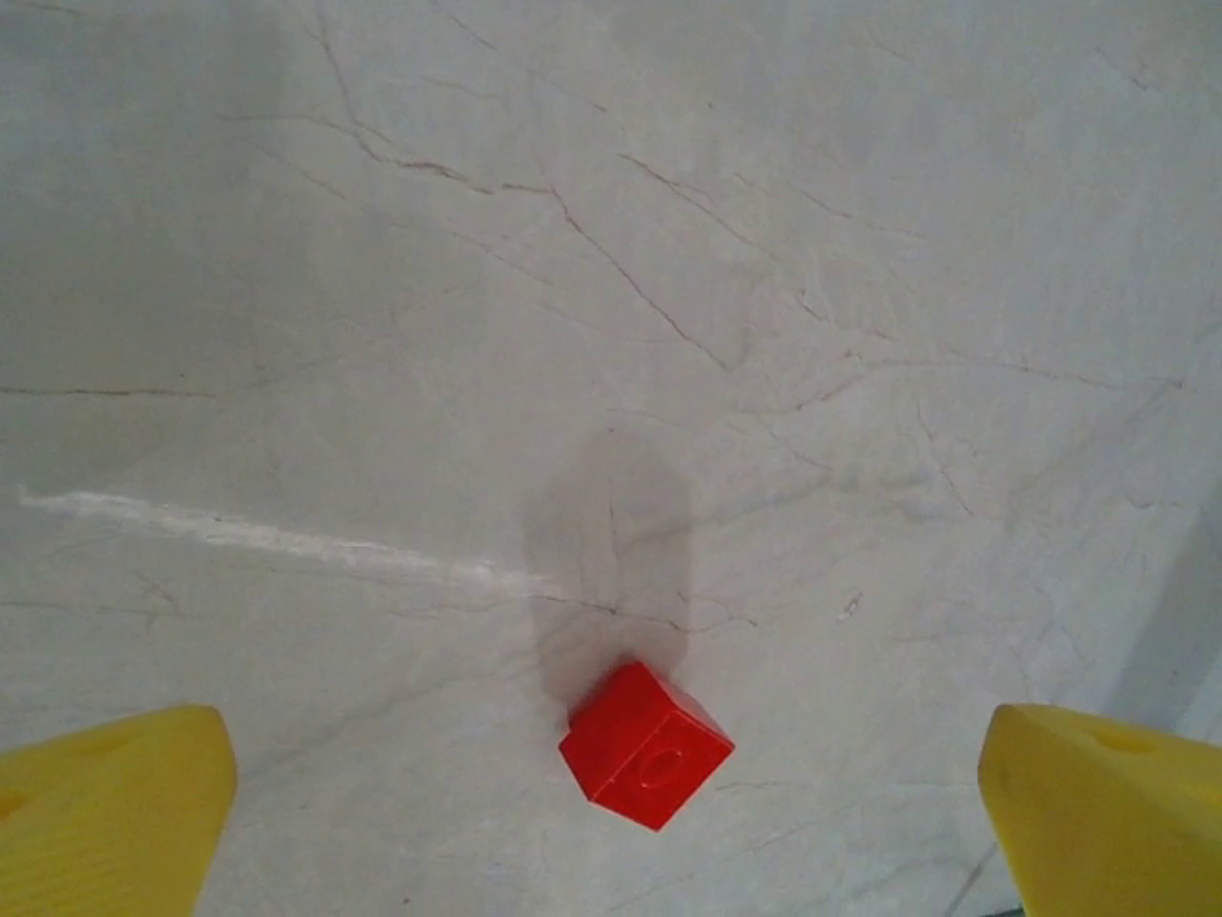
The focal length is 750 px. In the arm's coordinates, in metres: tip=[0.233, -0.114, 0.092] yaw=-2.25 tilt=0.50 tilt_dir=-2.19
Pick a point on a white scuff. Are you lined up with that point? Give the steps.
White scuff: at (205, 526)
Going straight down, the gripper lands at: (424, 495)
Error right in the image ≈ -0.041 m
Error up in the image ≈ 0.003 m
Image right, in the arm's axes = (cos(yaw), sin(yaw)) = (cos(-2.25), sin(-2.25)) = (-0.628, -0.778)
Image up, in the arm's axes = (-sin(yaw), cos(yaw)) = (0.778, -0.628)
Move = error right * image right + error up * image up = -0.041 * (-0.628, -0.778) + 0.003 * (0.778, -0.628) = (0.028, 0.030) m
Target = tip + move = (0.233, -0.114) + (0.028, 0.030) = (0.261, -0.084) m
Length of the move = sqrt(0.028^2 + 0.030^2) = 0.041 m
Lined up (within 0.02 m)? 0.041 >= 0.02, so no
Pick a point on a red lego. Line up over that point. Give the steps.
Red lego: at (642, 746)
Going straight down, the gripper lands at: (424, 495)
Error right in the image ≈ 0.040 m
Error up in the image ≈ -0.068 m
Image right, in the arm's axes = (cos(yaw), sin(yaw)) = (cos(-2.25), sin(-2.25)) = (-0.628, -0.778)
Image up, in the arm's axes = (-sin(yaw), cos(yaw)) = (0.778, -0.628)
Move = error right * image right + error up * image up = 0.040 * (-0.628, -0.778) + (-0.068) * (0.778, -0.628) = (-0.078, 0.012) m
Target = tip + move = (0.233, -0.114) + (-0.078, 0.012) = (0.155, -0.102) m
Length of the move = sqrt((-0.078)^2 + 0.012^2) = 0.079 m
Lined up before moving (within 0.02 m)? 0.079 >= 0.02, so no
